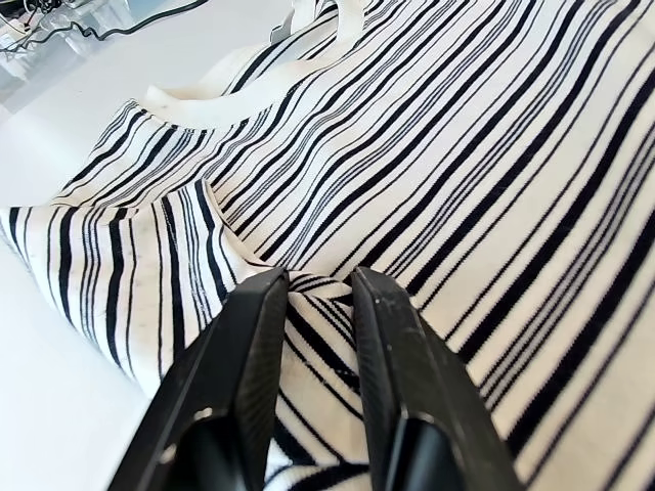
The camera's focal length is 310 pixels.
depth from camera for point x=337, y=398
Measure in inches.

3.2in

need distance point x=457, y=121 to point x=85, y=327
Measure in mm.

169mm

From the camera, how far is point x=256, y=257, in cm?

11.8cm

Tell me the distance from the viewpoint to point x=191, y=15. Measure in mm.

344mm

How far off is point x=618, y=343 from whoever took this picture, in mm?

78mm

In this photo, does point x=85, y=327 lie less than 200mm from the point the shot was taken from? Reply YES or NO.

YES

